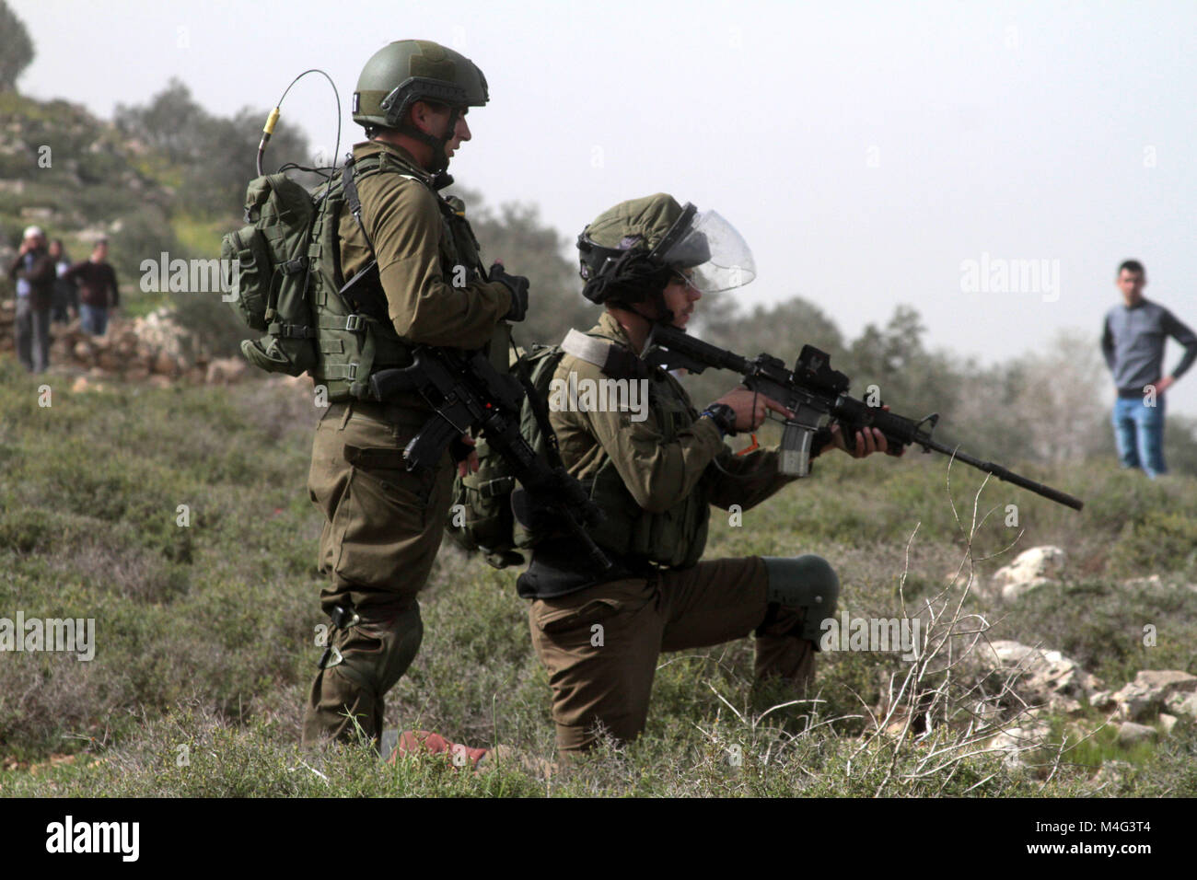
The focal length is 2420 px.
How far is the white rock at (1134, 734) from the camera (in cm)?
934.4
